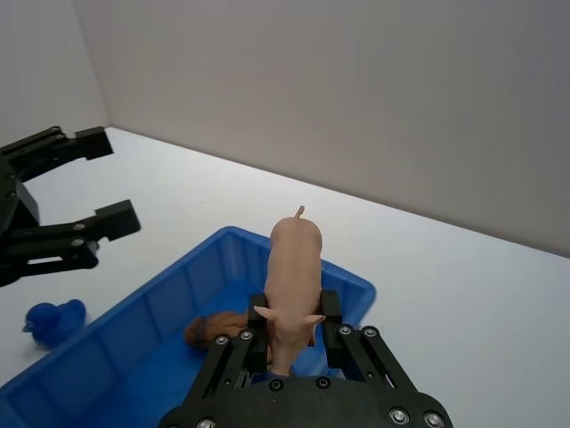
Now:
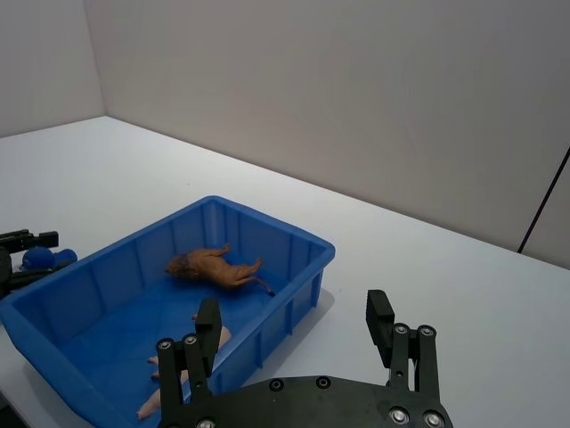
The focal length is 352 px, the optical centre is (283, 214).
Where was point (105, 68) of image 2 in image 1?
[105, 77]
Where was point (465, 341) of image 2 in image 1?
[540, 392]
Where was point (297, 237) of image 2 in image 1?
[331, 276]
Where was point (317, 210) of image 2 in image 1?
[345, 225]
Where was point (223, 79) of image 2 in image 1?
[230, 83]
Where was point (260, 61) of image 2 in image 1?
[269, 60]
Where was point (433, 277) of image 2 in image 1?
[487, 304]
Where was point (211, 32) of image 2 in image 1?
[213, 32]
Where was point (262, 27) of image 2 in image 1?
[269, 22]
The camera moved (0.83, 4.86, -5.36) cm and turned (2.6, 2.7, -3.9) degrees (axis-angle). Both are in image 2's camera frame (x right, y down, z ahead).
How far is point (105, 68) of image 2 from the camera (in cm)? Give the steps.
Same point in image 1: (105, 77)
Lens distortion: small
Without the rotation = (105, 77) rotated by (-2.6, -2.7, 3.9) degrees = (96, 80)
Parallax in y = 80 − 68 = 12 px
Pixels from centre = 80 − 214 = -134 px
Depth = (focal length × move down − pixels from centre × move ahead) ÷ parallax = (352 × 4.86 − (-134) × (-5.36)) ÷ 12 = (1710.72 − 718.24) ÷ 12 = 992.48 ÷ 12 = 82.7 cm
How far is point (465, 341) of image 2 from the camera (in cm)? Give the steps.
Same point in image 1: (540, 392)
Lens distortion: small
Without the rotation = (540, 392) rotated by (-2.6, -2.7, 3.9) degrees = (508, 423)
Parallax in y = 423 − 341 = 82 px
Pixels from centre = 423 − 214 = 209 px
Depth = (focal length × move down − pixels from centre × move ahead) ÷ parallax = (352 × 4.86 − 209 × (-5.36)) ÷ 82 = (1710.72 − (-1120.24)) ÷ 82 = 2830.96 ÷ 82 = 34.5 cm
